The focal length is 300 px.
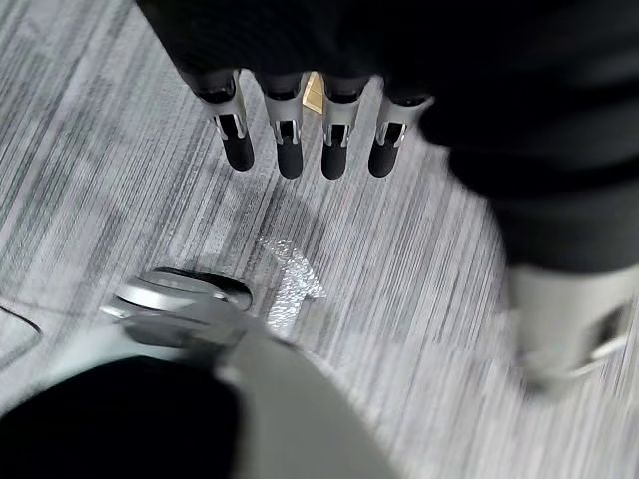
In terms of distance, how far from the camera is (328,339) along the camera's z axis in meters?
0.644

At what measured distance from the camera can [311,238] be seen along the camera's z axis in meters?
0.650

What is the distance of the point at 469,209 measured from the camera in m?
0.696

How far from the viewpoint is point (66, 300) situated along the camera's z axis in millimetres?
561

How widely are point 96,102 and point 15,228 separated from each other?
0.285m

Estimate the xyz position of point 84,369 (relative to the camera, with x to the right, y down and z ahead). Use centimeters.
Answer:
(-11.8, 5.9, 14.6)

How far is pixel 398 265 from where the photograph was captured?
66.5cm

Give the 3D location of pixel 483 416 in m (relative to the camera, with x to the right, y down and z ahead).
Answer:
(0.356, 0.383, 0.687)

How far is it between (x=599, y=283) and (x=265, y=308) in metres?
0.574

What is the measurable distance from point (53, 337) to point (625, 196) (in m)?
0.771

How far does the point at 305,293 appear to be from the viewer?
0.646 m

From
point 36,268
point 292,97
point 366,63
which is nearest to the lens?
point 366,63

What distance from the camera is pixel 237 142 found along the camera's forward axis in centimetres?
15.2

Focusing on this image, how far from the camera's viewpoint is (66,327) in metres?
0.556

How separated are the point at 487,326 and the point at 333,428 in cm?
67.9

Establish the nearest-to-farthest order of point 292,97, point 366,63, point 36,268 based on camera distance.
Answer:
point 366,63 < point 292,97 < point 36,268

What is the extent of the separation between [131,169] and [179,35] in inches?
25.89

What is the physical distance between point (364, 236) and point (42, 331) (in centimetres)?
64.0

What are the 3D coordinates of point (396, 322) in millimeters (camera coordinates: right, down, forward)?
(152, 163, 659)

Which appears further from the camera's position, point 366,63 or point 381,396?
point 381,396

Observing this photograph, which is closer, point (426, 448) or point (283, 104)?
point (283, 104)

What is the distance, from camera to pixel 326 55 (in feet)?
0.209
